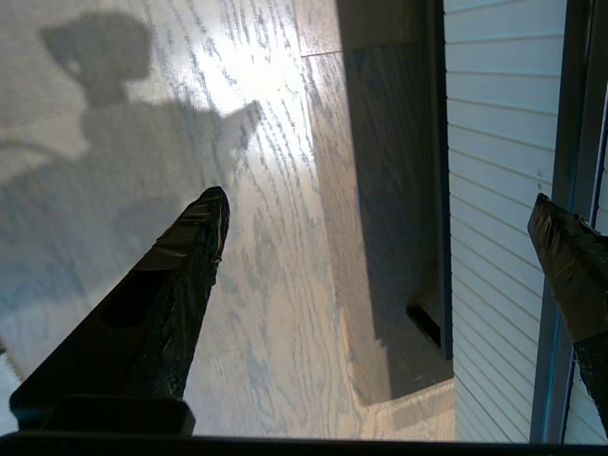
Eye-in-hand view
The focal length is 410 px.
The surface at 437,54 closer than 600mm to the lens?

Yes

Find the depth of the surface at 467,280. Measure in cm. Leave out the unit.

35.9

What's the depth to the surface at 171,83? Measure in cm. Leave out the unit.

38.0

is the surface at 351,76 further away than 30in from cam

No

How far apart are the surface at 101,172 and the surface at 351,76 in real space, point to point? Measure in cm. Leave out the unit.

25.6

